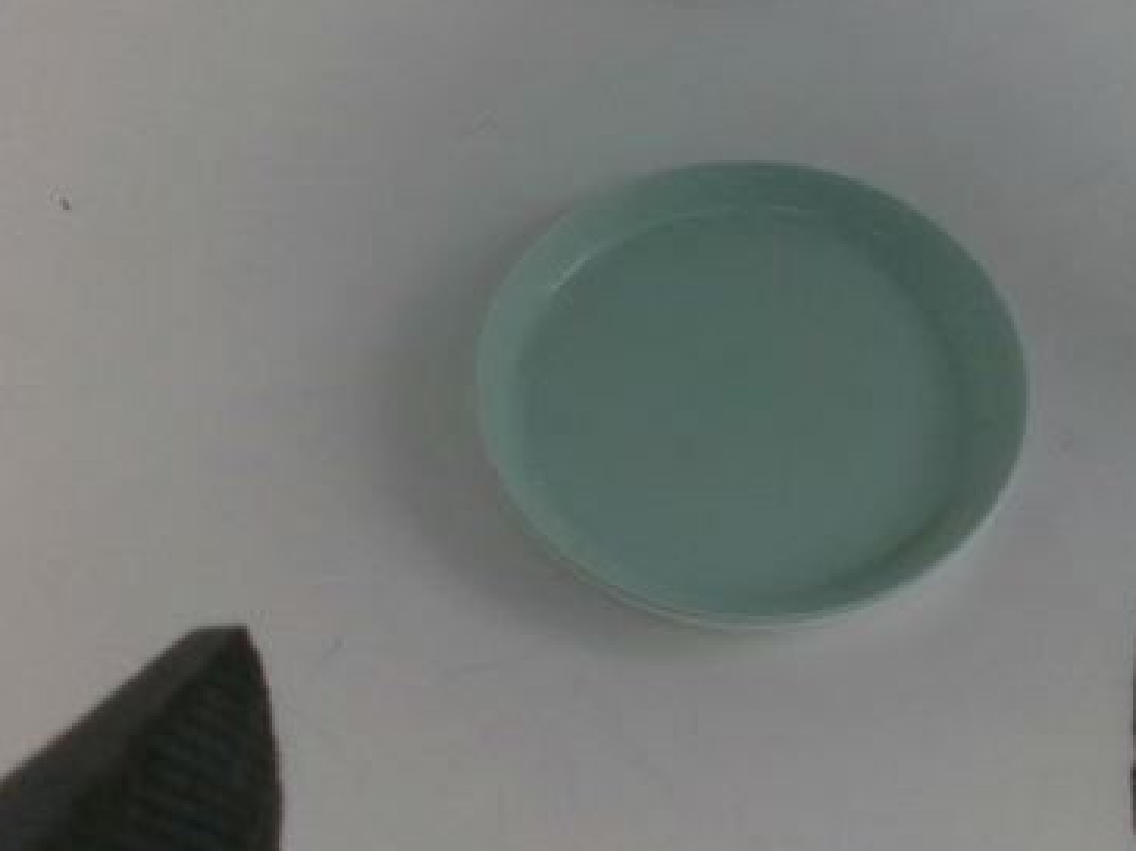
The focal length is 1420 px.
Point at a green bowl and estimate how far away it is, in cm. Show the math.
Position in the image: (749, 386)
Edge pixels: (504, 490), (998, 293)
Span in pixels = sqrt((998 - 504)^2 + (490 - 293)^2) = 532 px
Physical span: about 18.0 cm
Distance = focal length * physical span / span in pixels = 1420 * 18.0 / 532 = 48.0 cm
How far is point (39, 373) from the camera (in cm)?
50.5
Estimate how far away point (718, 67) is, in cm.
61.6
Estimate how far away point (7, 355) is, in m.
0.511
